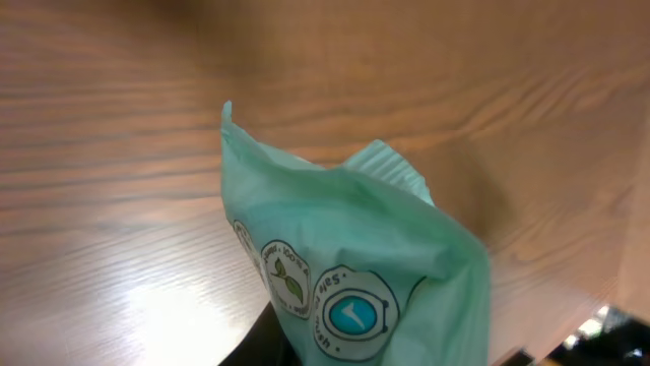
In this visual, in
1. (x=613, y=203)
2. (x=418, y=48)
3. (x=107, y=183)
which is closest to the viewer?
(x=107, y=183)

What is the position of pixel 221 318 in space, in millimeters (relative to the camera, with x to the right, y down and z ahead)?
(-84, 107, 262)

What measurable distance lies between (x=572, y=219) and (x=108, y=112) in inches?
25.70

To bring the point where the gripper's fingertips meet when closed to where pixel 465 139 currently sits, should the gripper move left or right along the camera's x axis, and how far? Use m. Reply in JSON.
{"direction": "right", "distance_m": 0.154}

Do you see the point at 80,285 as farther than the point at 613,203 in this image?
No

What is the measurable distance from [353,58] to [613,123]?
0.542 meters

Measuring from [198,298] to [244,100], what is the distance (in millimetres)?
152

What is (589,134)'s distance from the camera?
1.688 feet

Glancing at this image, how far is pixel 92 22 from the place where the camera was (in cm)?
18.4

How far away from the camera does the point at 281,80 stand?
0.246 meters

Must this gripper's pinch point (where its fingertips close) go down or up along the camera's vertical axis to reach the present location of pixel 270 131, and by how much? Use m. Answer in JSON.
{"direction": "up", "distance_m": 0.073}

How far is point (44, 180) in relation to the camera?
0.187 meters

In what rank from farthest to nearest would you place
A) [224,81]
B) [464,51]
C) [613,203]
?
[613,203], [464,51], [224,81]

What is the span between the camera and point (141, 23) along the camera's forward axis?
0.641 feet

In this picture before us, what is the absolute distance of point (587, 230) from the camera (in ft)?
1.927

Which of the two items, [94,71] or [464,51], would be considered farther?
[464,51]

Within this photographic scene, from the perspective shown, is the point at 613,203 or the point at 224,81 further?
the point at 613,203

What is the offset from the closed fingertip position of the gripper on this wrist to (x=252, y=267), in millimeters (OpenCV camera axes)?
(-59, 34, 171)

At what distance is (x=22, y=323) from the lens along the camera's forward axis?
0.196 m

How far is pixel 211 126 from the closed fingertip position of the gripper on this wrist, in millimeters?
171

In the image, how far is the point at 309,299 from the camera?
0.202ft

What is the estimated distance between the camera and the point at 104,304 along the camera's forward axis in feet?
0.710

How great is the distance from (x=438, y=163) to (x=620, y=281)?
70.8 cm

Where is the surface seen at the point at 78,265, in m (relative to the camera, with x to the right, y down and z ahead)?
(-0.156, 0.051, 0.205)

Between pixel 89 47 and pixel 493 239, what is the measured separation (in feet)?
1.498

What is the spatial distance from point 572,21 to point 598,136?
0.699 ft

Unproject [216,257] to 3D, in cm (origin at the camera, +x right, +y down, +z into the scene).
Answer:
(-8.3, 5.6, 24.9)
